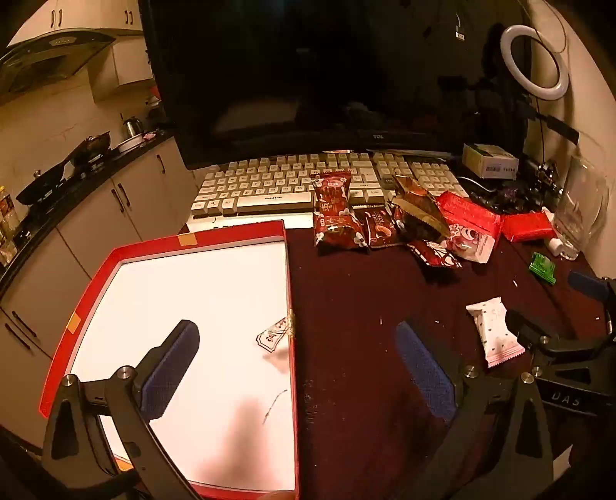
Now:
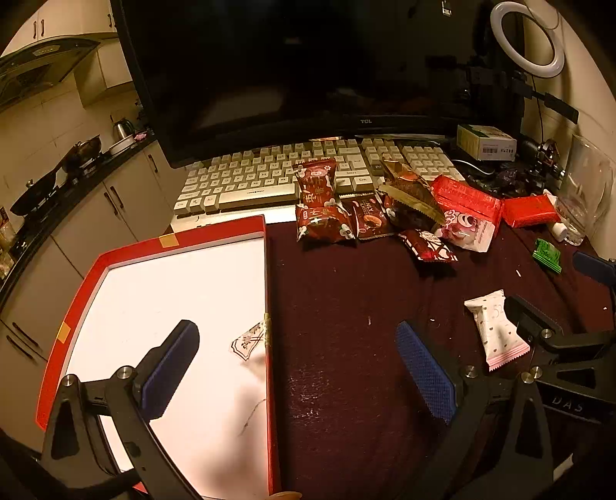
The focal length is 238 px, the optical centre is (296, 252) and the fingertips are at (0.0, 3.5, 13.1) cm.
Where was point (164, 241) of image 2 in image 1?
[183, 239]
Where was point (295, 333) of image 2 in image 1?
[311, 331]
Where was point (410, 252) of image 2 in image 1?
[418, 260]
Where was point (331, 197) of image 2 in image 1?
[346, 207]
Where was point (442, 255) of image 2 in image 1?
[447, 261]
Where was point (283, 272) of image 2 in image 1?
[300, 274]
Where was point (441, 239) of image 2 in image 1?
[446, 249]
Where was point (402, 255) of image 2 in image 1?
[410, 263]
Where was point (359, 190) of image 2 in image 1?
[370, 201]
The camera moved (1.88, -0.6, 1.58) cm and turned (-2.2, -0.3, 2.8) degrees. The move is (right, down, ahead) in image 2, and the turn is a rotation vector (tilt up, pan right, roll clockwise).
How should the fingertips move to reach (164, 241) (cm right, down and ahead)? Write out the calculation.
In image 1: (183, 239)
Lens distortion: too large to triangulate
Depth by eye ≈ 25.7 cm
Right of the camera ≈ -16.0 cm
Down from the camera ≈ -1.3 cm
From the fingertips = (right, down, depth) - fingertips = (-16.0, -1.3, 25.7) - (0.0, 3.5, 13.1) = (-16.0, -4.8, 12.6) cm
Would closing now pinch that exact spot? no
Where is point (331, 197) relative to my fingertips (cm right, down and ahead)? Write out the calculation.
In image 1: (346, 207)
Lens distortion: small
With the camera's turn undone = (346, 207) rotated by (2.2, 0.3, -2.8) degrees = (345, 195)
Shift in x = 345 - 331 = 14 px
Pixels from centre = 345 - 296 = 49 px
Depth = (focal length * move right - pixels from centre * move ahead) / shift = (238 * 1.88 - 49 * 1.58) / 14 = (447.44 - 77.42) / 14 = 370.02 / 14 = 26.4 cm
Right of the camera ≈ 4.0 cm
Down from the camera ≈ -6.2 cm
From the fingertips = (right, down, depth) - fingertips = (4.0, -6.2, 26.4) - (0.0, 3.5, 13.1) = (4.0, -9.7, 13.3) cm
Would closing now pinch that exact spot? no
